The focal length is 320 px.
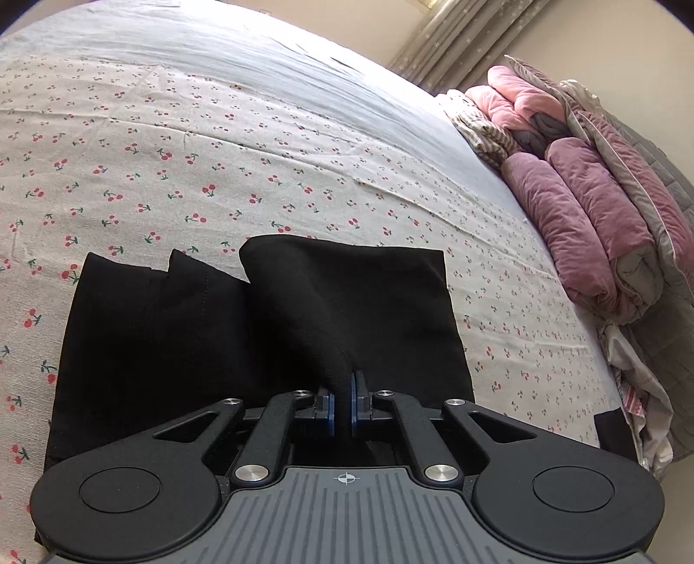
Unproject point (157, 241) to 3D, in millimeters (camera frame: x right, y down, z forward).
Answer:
(-141, -43, 206)

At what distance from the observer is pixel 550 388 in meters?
0.382

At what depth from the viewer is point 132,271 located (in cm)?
14.8

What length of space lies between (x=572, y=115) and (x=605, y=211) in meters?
0.483

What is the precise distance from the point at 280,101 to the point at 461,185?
0.407 metres

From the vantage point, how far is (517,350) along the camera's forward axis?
380 mm

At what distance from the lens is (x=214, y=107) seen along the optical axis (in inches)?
13.07

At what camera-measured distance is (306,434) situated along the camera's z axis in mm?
98

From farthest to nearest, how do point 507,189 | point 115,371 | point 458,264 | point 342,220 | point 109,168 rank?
point 507,189 > point 458,264 > point 342,220 > point 109,168 > point 115,371

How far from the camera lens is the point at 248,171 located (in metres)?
0.299

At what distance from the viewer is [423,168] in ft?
1.843

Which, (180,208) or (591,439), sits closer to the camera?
(180,208)

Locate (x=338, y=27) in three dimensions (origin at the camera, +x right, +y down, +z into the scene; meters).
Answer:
(-0.067, -1.850, 1.626)

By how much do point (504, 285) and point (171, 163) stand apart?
1.557 feet

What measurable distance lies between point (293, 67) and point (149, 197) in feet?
1.841

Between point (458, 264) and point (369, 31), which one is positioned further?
point (369, 31)

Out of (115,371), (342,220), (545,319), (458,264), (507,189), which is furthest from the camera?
(507,189)

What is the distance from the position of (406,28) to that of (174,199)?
2.361 m

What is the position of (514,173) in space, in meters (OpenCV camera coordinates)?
(0.522, -0.394, 0.865)

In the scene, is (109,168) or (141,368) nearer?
(141,368)

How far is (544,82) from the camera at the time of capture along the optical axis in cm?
90.3

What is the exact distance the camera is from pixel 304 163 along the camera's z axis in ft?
1.170

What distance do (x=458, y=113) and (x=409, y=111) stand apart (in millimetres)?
449
